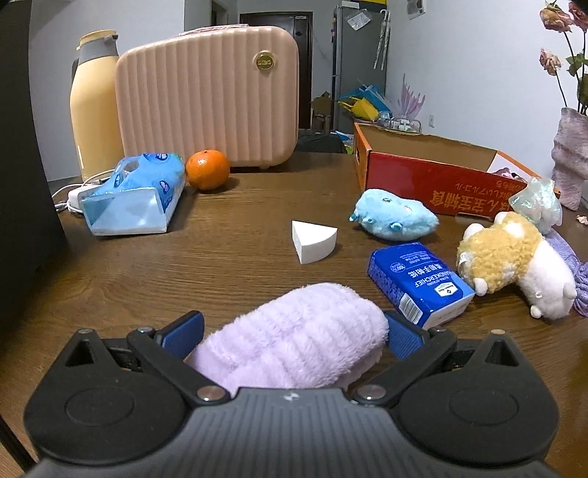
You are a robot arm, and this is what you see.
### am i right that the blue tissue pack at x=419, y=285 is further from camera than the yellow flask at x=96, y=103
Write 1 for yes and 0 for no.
0

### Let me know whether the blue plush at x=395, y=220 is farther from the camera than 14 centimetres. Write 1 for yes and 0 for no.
1

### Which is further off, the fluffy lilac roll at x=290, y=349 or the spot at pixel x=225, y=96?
The spot at pixel x=225, y=96.

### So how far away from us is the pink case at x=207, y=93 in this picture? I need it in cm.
35.0 centimetres.

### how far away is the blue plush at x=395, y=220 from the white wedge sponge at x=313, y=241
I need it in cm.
8.3 centimetres.

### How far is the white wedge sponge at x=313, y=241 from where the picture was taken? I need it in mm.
234 millimetres.

